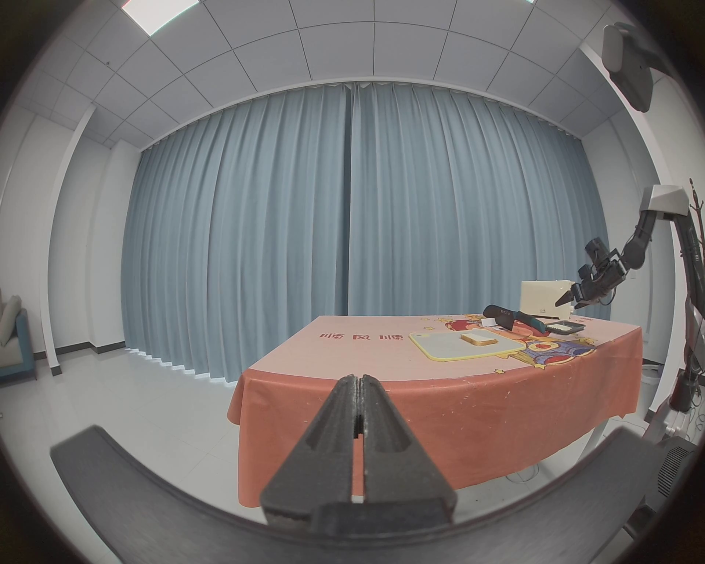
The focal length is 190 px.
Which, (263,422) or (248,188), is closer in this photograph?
(263,422)

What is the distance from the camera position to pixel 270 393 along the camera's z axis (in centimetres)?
26.0

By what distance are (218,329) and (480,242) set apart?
2259mm

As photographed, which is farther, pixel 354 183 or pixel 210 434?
pixel 354 183

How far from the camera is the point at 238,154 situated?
1.437m

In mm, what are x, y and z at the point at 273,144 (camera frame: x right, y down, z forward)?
(-680, -1205, 1387)

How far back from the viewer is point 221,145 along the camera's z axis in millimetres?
1450

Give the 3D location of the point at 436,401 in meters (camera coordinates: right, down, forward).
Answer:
(0.125, 0.176, 0.240)

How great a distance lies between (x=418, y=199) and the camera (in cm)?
130.5

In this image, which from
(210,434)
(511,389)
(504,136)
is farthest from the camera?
(504,136)

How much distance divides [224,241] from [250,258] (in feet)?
1.040

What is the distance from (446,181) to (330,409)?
5.401 feet

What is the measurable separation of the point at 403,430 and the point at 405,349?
1.290 ft

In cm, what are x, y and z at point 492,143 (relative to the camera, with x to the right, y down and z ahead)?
(126.7, -124.9, 122.8)

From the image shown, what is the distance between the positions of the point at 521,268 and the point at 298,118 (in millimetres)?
2326

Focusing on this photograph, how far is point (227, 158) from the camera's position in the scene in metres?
1.448

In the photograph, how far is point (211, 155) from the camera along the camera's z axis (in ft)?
4.822

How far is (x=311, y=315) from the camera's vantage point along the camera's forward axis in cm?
133.7

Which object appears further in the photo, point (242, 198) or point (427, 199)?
point (242, 198)

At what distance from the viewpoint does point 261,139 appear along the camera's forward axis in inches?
56.34

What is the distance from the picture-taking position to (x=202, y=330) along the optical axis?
1.460 meters

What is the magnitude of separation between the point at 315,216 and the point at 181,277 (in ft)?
4.720

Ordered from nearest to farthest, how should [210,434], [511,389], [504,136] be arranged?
1. [511,389]
2. [210,434]
3. [504,136]
